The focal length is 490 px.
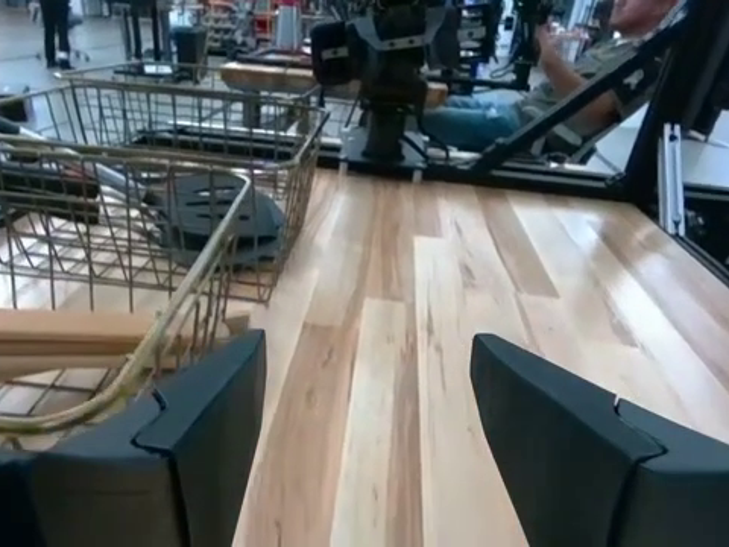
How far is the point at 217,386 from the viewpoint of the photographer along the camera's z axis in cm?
7.5

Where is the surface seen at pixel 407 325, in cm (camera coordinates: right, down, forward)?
(3.1, 3.8, 36.0)

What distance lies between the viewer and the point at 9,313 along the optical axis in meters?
0.258

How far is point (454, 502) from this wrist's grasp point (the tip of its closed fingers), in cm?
16.4

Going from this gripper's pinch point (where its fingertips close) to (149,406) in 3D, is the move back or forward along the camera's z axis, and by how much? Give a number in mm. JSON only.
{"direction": "back", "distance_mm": 42}

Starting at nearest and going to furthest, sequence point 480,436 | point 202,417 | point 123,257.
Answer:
1. point 202,417
2. point 480,436
3. point 123,257

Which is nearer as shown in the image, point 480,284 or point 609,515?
point 609,515

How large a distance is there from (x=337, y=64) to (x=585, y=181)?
0.355 m

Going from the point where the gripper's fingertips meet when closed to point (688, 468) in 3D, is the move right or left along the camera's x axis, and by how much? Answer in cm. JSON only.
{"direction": "right", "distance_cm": 3.4}

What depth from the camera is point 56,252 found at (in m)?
0.405

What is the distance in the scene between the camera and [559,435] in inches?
3.00

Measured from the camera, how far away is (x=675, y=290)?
43.8cm

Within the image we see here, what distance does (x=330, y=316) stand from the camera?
361 millimetres

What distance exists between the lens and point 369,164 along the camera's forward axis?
63.8cm

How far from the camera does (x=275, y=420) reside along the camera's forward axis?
0.895 feet

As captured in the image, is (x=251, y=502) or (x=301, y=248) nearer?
(x=251, y=502)

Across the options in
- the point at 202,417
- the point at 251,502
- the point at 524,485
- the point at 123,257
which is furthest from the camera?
the point at 123,257

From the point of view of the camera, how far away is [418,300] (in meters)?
0.392

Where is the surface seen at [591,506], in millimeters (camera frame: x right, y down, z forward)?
(31, 32, 70)

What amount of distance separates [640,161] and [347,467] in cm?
63.5

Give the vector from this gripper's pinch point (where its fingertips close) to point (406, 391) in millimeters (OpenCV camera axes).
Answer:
(23, 52, 192)

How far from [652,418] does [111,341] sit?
0.266 meters

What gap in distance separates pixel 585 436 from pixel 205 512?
0.177 feet

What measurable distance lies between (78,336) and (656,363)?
36.8 cm

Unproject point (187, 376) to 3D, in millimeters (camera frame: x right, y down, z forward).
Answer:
(-29, 17, 79)

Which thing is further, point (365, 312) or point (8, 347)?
point (365, 312)

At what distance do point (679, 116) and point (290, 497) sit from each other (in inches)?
27.63
